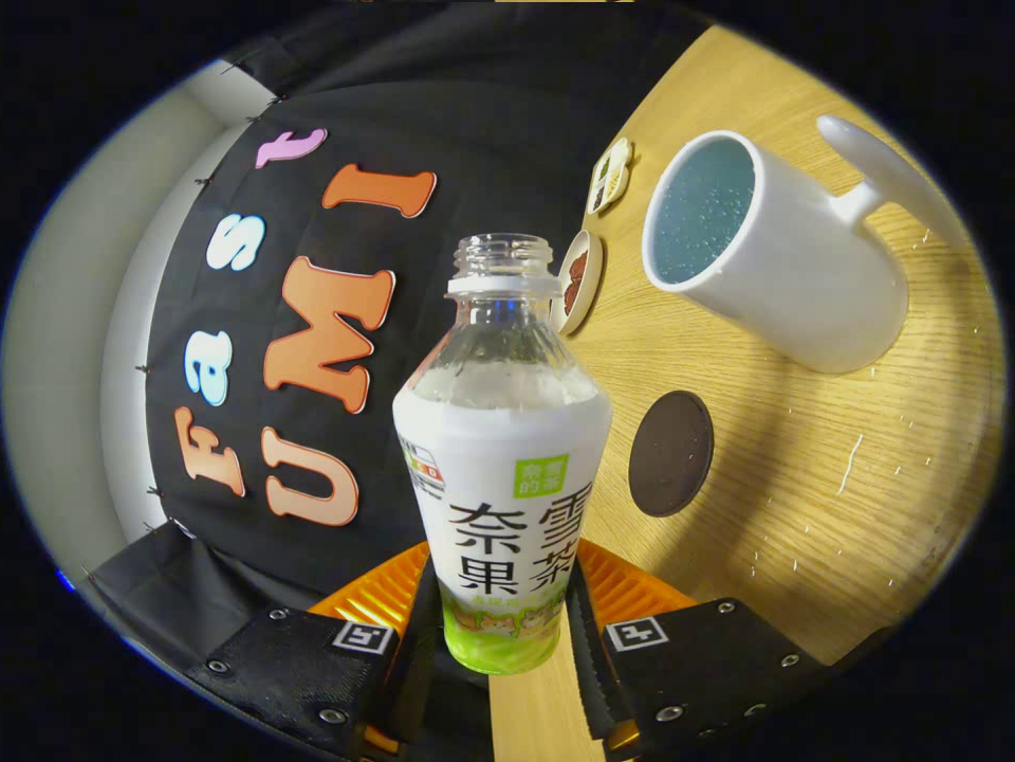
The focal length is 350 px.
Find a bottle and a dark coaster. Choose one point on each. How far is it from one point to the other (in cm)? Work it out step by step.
Bottle: at (502, 466), depth ≈ 7.3 cm
Dark coaster: at (671, 453), depth ≈ 19.8 cm
Difference across the image ≈ 10.9 cm
Depth difference = 19.8 - 7.3 = 12.5 cm
Distance = √(difference across the image² + depth difference²) = √(10.9² + 12.5²) = 16.6 cm
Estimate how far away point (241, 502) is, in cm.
76.0
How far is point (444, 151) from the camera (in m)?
0.646
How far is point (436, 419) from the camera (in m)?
0.073
